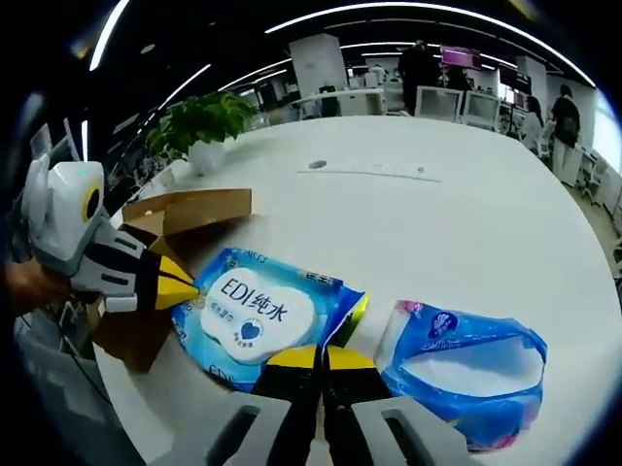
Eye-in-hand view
The camera is separated from the box at (180, 216) by 191 millimeters.
Going straight from the box at (180, 216) to the potted plant at (199, 121) covers 494 millimeters.
Relative to the camera, point (431, 259) sits at a depth of 196 millimeters.
Of the potted plant at (199, 121) and the long power strip at (374, 170), the more remote from the camera is the potted plant.
From the look of it, the wipes pack at (255, 311) is 146 millimeters from the camera.
Point (460, 273) is at a depth of 176 millimeters.
